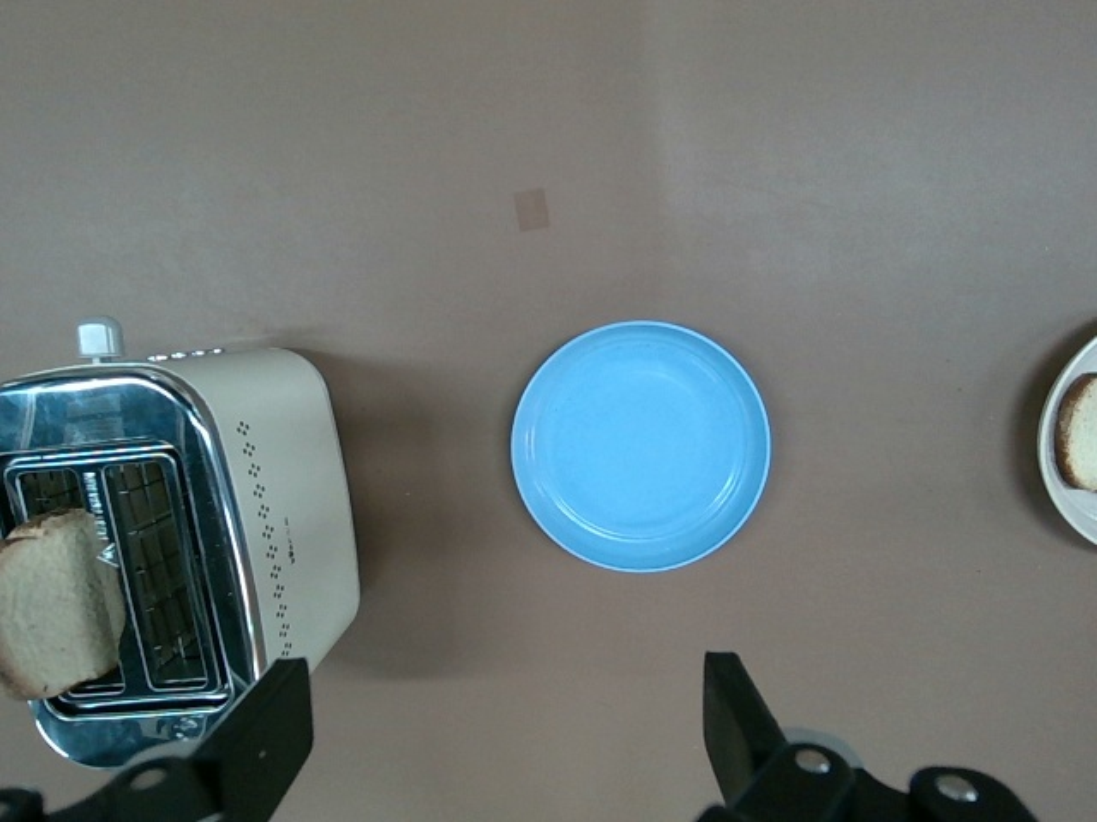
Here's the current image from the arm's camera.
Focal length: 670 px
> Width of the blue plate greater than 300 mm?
No.
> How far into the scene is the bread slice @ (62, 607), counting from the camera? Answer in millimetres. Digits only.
377
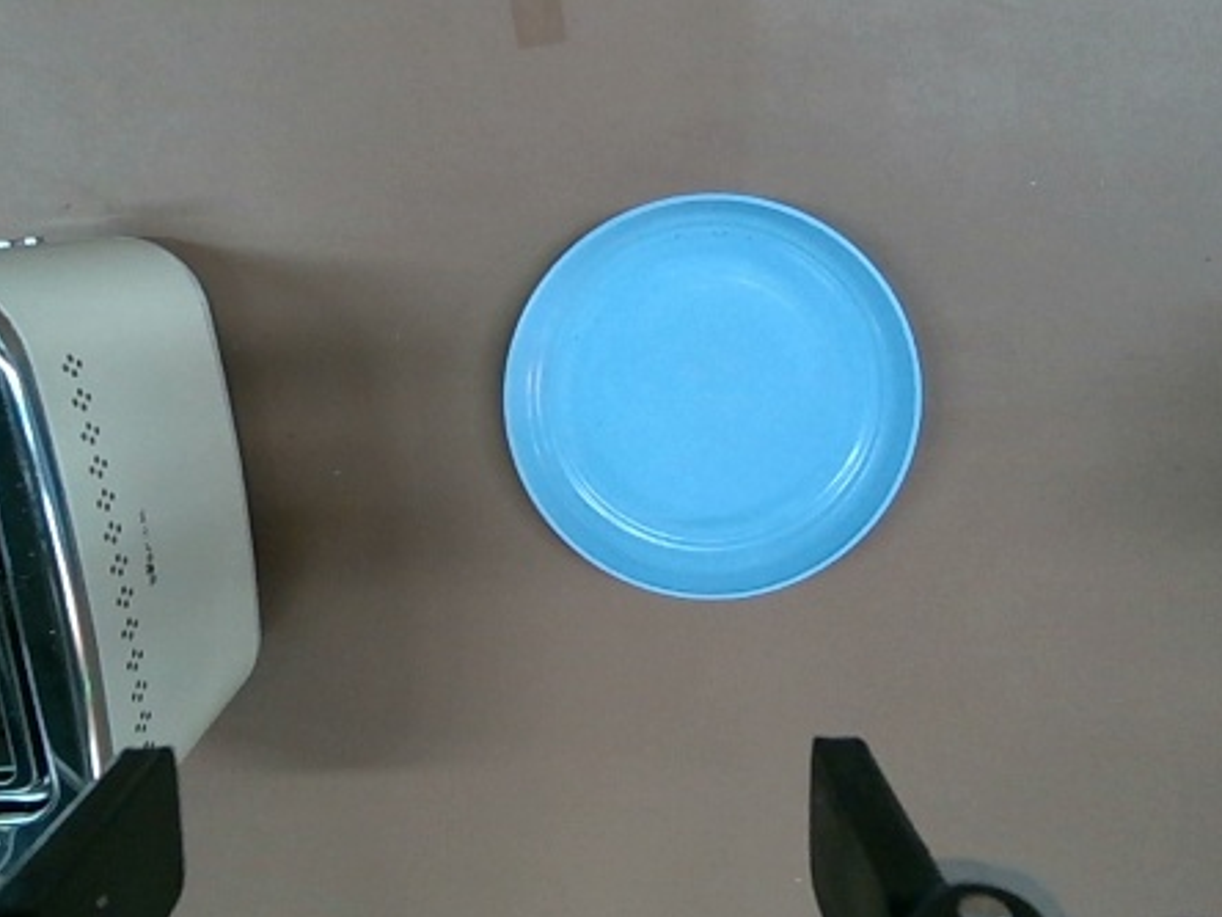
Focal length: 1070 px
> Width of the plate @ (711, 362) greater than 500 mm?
No.
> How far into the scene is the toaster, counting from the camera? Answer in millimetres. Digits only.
367
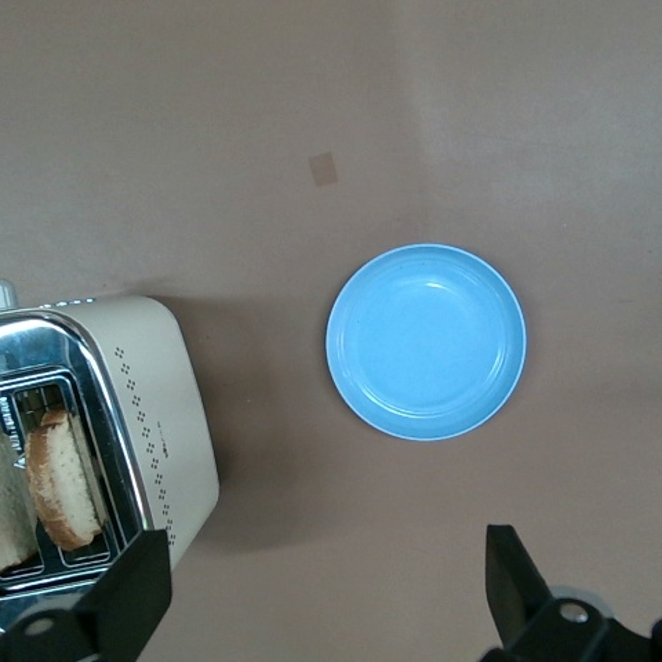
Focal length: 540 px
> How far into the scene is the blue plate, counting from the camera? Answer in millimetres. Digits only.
548
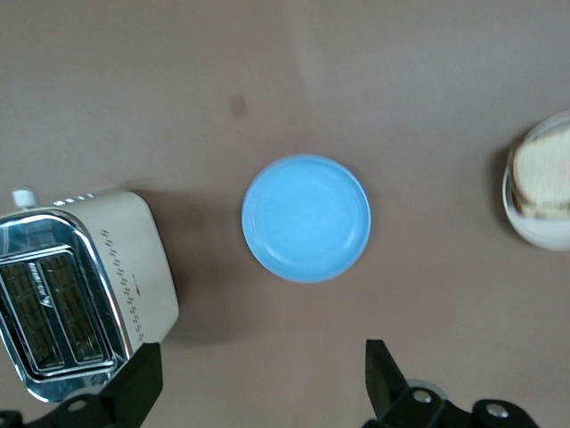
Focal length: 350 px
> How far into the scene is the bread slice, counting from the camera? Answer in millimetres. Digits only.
509
